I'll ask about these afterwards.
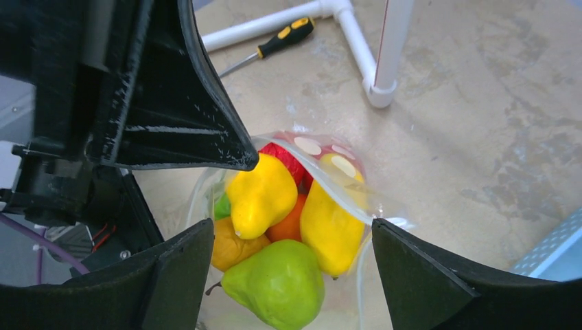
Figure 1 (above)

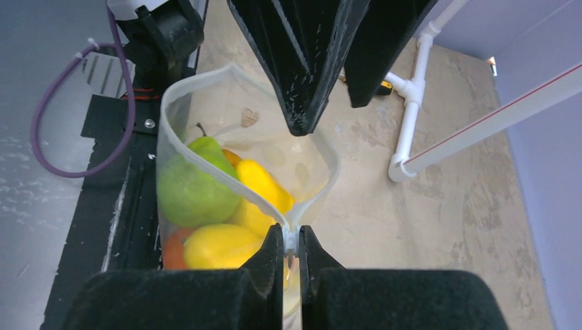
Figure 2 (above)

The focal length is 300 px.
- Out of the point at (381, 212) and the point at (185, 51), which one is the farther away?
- the point at (381, 212)
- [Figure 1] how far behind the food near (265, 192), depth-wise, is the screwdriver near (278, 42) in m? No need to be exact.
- 0.21 metres
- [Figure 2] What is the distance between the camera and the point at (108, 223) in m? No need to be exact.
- 0.38 metres
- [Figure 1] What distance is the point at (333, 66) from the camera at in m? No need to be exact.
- 0.47 metres
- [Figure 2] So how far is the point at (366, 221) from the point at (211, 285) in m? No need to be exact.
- 0.50 metres
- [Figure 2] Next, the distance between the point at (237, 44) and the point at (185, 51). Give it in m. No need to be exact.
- 0.19 metres
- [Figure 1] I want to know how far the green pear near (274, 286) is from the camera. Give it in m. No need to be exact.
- 0.24 metres
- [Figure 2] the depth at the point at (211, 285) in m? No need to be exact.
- 0.03 metres
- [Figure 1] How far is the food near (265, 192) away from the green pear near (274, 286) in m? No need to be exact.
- 0.08 metres
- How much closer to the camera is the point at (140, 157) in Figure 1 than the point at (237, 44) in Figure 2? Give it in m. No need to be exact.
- 0.39 metres
